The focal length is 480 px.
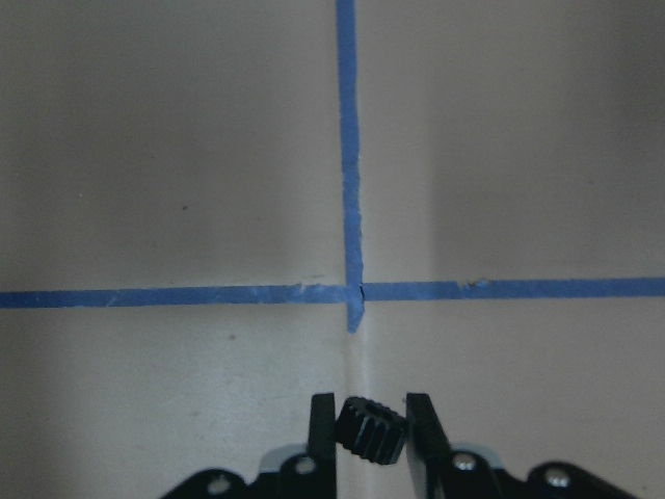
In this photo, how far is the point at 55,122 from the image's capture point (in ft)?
0.887

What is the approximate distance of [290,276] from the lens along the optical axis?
0.267 metres

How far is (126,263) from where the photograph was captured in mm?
275

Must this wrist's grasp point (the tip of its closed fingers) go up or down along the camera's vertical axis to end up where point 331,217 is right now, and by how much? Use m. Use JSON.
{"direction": "up", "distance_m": 0.075}

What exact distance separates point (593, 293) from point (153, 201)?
0.243m

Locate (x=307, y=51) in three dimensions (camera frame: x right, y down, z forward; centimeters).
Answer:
(-1.4, -10.4, 25.3)

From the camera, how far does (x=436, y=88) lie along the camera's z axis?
0.249 m

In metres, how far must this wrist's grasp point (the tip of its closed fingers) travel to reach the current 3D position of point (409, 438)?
0.017

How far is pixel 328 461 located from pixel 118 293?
0.204 metres

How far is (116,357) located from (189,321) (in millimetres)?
50

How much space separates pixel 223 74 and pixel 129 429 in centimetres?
21.2

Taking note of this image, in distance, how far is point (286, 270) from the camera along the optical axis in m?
0.267

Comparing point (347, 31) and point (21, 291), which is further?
point (21, 291)

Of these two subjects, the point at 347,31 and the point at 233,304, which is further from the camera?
the point at 233,304

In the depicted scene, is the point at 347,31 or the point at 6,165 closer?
the point at 347,31

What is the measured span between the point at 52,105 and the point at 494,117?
0.241m

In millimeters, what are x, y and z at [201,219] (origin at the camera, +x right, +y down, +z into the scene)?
(-74, -17, 268)

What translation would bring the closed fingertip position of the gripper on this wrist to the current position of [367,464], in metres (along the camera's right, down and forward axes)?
(0.007, 0.064, 0.114)

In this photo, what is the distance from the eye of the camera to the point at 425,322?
0.263 metres

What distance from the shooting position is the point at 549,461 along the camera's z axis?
268 millimetres

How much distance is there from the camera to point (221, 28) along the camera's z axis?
0.256 metres

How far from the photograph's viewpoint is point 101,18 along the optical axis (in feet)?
0.859

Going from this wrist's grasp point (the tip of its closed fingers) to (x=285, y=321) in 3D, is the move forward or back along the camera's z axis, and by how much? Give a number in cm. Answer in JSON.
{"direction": "forward", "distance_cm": 11.0}

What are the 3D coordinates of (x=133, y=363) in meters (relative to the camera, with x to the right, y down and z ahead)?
(-0.117, 0.066, 0.281)

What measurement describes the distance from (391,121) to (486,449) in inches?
7.27
